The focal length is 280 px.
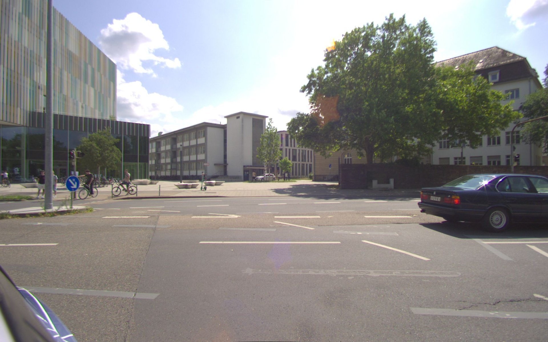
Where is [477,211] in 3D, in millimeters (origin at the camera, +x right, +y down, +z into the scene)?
(4902, 965, 6725)

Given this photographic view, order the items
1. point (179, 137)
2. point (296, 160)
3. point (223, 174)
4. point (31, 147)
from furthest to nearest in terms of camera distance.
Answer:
1. point (296, 160)
2. point (179, 137)
3. point (223, 174)
4. point (31, 147)

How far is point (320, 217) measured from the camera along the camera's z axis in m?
9.15

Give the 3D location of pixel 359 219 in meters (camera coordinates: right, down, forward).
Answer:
(2.78, 1.48, 8.86)

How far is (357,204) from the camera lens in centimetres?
1386

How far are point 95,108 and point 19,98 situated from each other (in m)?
21.7

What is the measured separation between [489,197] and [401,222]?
7.32 ft

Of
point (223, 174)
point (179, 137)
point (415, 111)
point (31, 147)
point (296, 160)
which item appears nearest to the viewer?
point (415, 111)

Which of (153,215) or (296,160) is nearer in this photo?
(153,215)

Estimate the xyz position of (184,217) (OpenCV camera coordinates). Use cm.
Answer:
(-279, 151, 934)

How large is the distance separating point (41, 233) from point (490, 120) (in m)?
29.3

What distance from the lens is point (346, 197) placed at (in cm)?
1996

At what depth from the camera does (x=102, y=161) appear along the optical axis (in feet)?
92.6

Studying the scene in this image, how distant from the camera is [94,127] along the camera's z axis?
45761 mm

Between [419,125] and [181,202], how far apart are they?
18.2 m

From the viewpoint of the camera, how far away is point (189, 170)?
62.2m

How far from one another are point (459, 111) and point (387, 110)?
5.30m

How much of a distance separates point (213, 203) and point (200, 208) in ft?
11.7

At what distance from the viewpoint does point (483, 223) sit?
6.76 m

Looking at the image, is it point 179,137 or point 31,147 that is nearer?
point 31,147

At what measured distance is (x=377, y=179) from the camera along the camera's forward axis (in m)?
26.5

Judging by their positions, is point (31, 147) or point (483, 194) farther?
point (31, 147)

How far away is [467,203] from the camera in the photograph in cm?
673
